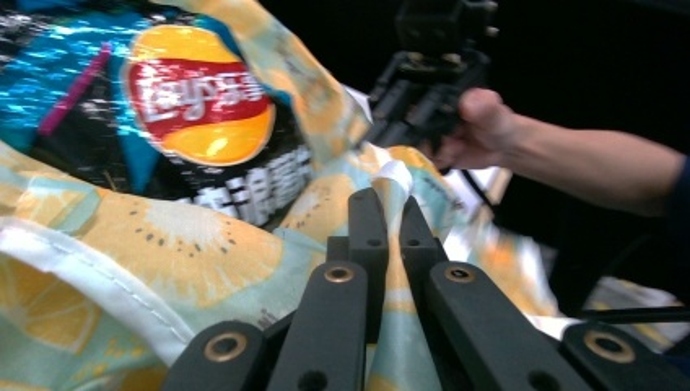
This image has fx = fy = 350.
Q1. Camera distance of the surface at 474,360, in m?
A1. About 0.053 meters from the camera.

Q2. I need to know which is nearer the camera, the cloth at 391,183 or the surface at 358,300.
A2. Closer: the surface at 358,300

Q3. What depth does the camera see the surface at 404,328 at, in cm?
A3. Its depth is about 6.9 centimeters.

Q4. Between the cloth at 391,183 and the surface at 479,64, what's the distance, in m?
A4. roughly 0.207 meters

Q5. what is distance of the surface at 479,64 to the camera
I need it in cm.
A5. Estimated at 26.7 centimeters.

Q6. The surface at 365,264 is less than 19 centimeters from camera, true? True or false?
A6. true

